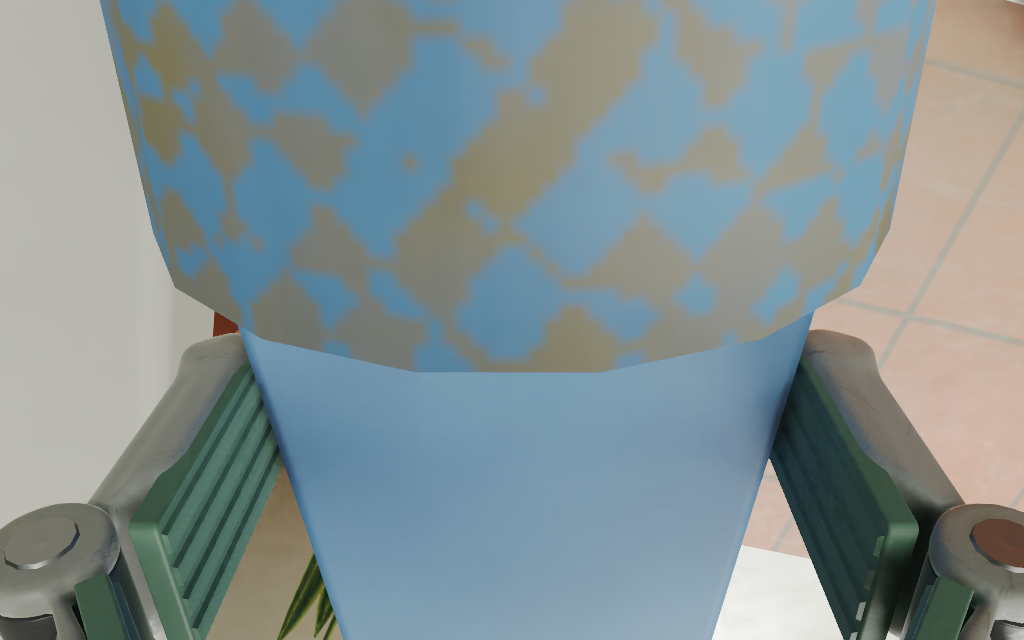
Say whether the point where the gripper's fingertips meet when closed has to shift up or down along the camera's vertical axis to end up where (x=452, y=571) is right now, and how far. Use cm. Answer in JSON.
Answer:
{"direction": "down", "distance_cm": 2.9}

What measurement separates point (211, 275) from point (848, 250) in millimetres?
62

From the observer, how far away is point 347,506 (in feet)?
0.452

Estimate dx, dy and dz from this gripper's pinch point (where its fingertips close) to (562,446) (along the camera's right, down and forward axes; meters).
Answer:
(0.006, 0.005, -0.005)

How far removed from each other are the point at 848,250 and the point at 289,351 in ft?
0.260

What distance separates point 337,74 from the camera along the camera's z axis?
6.4cm

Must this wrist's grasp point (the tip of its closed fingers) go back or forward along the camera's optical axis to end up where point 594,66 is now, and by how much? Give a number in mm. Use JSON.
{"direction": "back", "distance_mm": 74}

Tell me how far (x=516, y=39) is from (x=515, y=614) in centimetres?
11.6

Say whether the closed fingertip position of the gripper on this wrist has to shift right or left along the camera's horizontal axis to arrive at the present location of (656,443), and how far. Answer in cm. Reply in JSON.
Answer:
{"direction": "right", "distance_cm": 2.1}

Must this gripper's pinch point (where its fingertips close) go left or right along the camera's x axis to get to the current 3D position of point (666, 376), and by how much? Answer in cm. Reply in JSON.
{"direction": "right", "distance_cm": 2.1}

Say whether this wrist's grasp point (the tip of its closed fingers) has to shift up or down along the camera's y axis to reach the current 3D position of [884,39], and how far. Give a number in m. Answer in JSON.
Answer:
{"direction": "up", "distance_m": 0.039}

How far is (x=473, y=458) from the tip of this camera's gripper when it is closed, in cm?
1.1

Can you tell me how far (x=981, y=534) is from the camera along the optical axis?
0.091 meters

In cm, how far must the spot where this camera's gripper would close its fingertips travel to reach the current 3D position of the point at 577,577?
3.3

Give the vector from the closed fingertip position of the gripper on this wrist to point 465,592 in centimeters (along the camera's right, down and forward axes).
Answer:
(-1.0, 3.4, 1.2)

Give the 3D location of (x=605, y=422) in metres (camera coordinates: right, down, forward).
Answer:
(0.014, 0.016, 0.127)

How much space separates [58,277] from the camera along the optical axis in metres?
0.209

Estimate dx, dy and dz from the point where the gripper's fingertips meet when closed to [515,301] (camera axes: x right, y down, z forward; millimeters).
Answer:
(-2, -17, -67)

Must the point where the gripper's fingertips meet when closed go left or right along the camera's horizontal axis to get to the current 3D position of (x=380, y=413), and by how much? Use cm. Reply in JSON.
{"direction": "left", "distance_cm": 2.2}

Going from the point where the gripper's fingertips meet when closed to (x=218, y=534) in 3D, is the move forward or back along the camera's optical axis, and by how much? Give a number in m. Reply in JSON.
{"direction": "back", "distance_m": 0.021}
